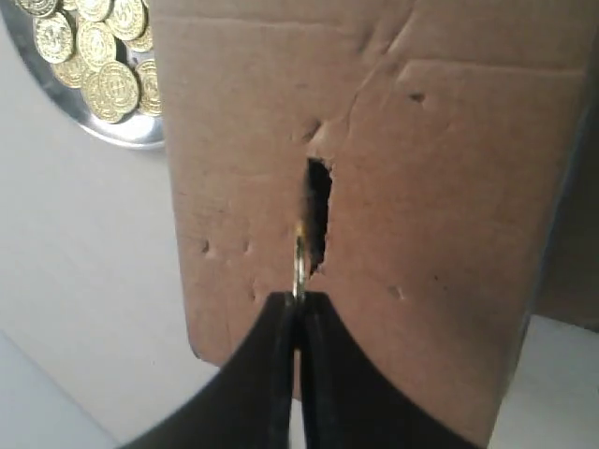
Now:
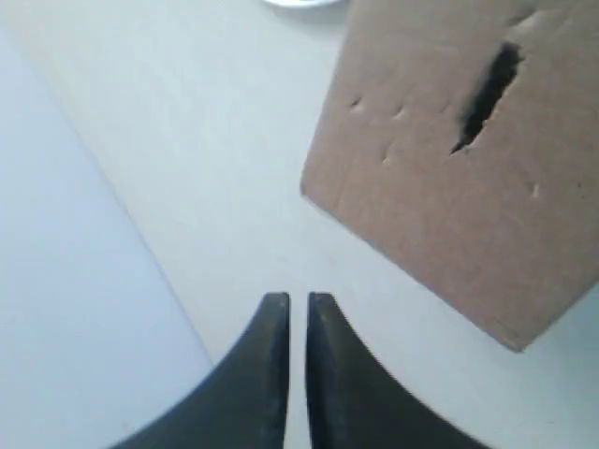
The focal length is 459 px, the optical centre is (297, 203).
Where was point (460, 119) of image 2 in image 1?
[303, 240]
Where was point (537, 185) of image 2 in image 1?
[399, 288]
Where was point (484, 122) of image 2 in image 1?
[325, 236]
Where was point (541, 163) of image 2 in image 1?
[393, 264]
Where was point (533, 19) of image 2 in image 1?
[323, 130]
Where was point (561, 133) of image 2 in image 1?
[395, 230]
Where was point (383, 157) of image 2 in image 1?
[252, 296]
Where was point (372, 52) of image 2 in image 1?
[200, 197]
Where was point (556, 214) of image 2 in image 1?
[431, 313]
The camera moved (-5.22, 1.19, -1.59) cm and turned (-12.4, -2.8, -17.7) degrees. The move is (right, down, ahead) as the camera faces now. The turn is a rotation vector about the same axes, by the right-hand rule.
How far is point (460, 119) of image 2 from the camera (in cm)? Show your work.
In image 1: (303, 240)
Lens distortion: small
With the camera's turn undone = (303, 240) rotated by (12.4, 2.8, 17.7) degrees = (329, 145)
Disparity in x = 329 - 460 = -131 px
Pixels from centre = 329 - 297 = 32 px
Depth = (focal length * move right - pixels from centre * move ahead) / disparity = (459 * (-5.22) - 32 * (-1.59)) / (-131) = (-2395.98 - (-50.88)) / (-131) = -2345.1 / (-131) = 17.9 cm
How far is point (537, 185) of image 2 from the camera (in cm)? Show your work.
In image 1: (399, 288)
Lens distortion: small
With the camera's turn undone = (399, 288) rotated by (12.4, 2.8, 17.7) degrees = (405, 220)
Disparity in x = 405 - 537 = -132 px
Pixels from centre = 405 - 297 = 108 px
Depth = (focal length * move right - pixels from centre * move ahead) / disparity = (459 * (-5.22) - 108 * (-1.59)) / (-132) = (-2395.98 - (-171.72)) / (-132) = -2224.26 / (-132) = 16.9 cm
